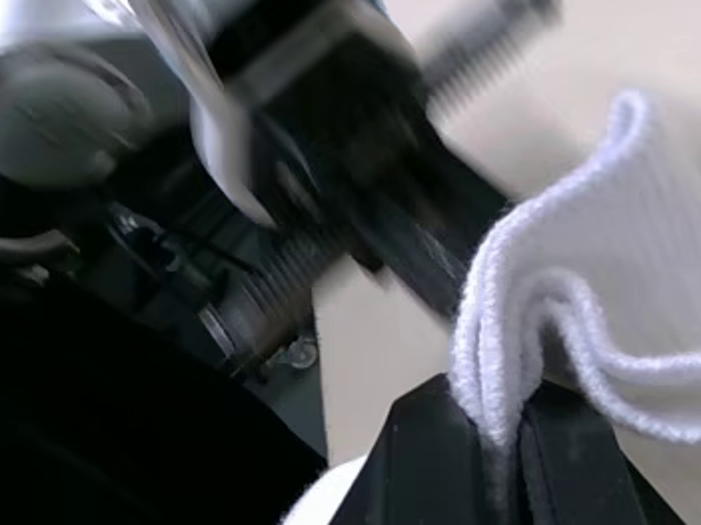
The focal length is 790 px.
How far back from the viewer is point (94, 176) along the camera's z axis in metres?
0.30

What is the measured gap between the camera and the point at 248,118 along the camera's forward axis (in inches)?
6.25

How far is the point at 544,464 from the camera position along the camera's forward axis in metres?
0.07

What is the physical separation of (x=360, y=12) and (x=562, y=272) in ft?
0.31

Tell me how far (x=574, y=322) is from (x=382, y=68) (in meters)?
0.10

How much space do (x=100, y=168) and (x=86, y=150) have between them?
0.043 feet

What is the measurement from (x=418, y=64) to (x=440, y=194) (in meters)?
0.03

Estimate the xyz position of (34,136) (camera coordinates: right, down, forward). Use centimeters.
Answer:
(-10.5, -4.2, 27.4)

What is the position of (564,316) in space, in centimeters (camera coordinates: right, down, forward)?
(2.3, 0.6, 8.2)

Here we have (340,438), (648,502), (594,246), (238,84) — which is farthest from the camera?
(340,438)

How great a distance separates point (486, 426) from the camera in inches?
2.92

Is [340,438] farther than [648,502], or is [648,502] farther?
[340,438]

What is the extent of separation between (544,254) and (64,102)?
0.22m

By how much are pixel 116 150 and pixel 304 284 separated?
147 mm

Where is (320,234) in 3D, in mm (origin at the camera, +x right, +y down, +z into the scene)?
(-6, -6, 166)

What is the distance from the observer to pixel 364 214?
0.517 ft

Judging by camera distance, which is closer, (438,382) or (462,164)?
(438,382)

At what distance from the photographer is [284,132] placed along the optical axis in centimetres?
15.5

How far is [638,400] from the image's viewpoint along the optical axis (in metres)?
0.08

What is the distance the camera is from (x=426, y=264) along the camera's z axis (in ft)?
0.48

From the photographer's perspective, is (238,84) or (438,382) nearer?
(438,382)

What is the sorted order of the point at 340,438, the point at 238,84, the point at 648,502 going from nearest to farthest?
the point at 648,502 → the point at 238,84 → the point at 340,438

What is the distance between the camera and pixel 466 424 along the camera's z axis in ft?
0.24
